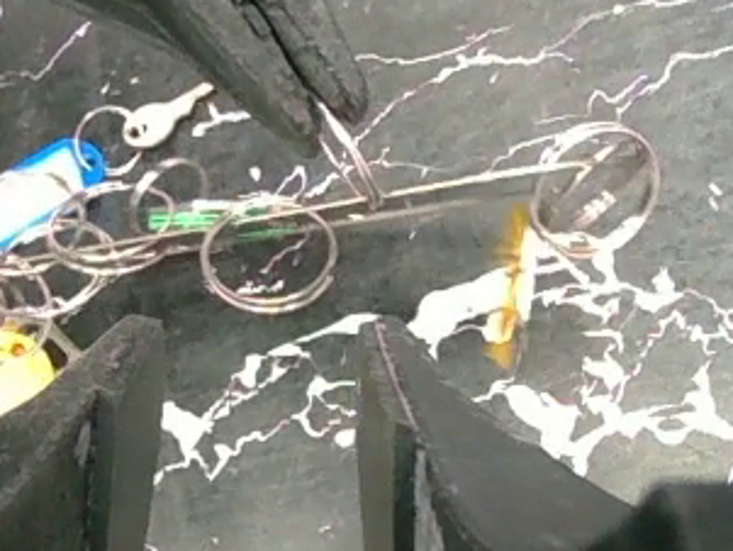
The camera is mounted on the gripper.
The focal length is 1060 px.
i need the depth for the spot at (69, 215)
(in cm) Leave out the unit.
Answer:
27.5
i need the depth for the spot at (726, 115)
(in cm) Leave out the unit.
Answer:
25.5
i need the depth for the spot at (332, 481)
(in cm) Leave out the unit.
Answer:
24.2
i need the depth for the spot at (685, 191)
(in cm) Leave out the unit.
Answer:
25.0
